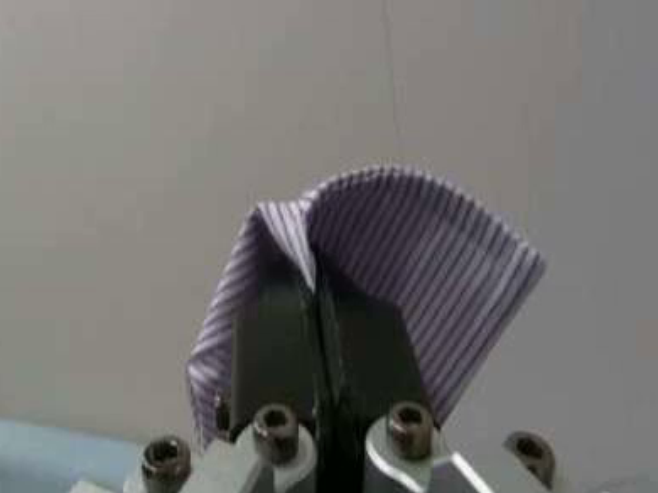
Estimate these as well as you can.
1. What distance is the surface at (x=199, y=41) from the camera at? Tell me briefly.
The surface at (x=199, y=41) sits 75.8 centimeters from the camera.
2. Depth to the surface at (x=422, y=137), please. Answer in a sentence.
From where the picture was taken, the surface at (x=422, y=137) is about 60.7 centimeters away.
3. Depth reading at the surface at (x=48, y=173)? Answer in a sentence.
The distance from the camera to the surface at (x=48, y=173) is 99.7 centimeters.
4. For this image, determine the depth of the surface at (x=118, y=375). Answer in a sentence.
The image puts the surface at (x=118, y=375) at a depth of 94.7 centimeters.
5. Not the pixel distance, the real one: how far is the surface at (x=118, y=375) from the surface at (x=582, y=210)? Answer in a sentence.
The distance of the surface at (x=118, y=375) from the surface at (x=582, y=210) is about 76.4 centimeters.
